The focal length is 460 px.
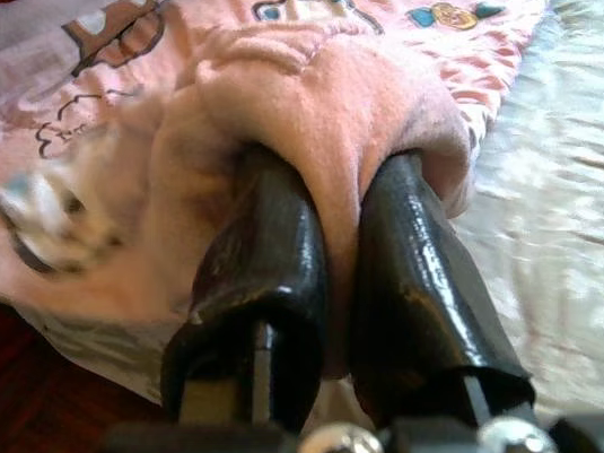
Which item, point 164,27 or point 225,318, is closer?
point 225,318

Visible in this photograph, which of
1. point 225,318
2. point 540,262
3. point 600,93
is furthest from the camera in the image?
point 600,93

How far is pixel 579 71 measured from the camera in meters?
0.639

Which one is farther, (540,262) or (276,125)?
(540,262)

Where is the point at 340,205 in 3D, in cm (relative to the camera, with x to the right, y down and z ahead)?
(0.5, -0.3, 6.3)

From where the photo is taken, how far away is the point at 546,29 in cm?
72.1

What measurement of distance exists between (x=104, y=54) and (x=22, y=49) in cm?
8.4

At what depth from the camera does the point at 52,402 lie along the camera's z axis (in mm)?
821

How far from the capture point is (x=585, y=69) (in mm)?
640

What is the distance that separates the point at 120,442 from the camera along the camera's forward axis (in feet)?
0.166

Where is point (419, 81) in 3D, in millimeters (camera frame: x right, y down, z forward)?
(21, -26, 82)

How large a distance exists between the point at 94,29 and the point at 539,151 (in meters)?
0.571

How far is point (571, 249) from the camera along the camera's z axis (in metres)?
0.458

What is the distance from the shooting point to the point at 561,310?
16.21 inches

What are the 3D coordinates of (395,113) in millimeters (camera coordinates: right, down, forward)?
(15, -18, 73)

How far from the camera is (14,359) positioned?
2.778 feet

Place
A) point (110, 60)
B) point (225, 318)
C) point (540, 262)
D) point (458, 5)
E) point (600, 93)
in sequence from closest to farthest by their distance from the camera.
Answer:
point (225, 318) → point (540, 262) → point (110, 60) → point (600, 93) → point (458, 5)

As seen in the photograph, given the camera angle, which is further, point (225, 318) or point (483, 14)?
point (483, 14)

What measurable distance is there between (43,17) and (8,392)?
66.0cm

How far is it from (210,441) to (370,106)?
5.3 cm

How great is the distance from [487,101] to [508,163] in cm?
7.9

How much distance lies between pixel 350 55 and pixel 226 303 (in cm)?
4.8

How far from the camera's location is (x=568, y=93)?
2.031 feet
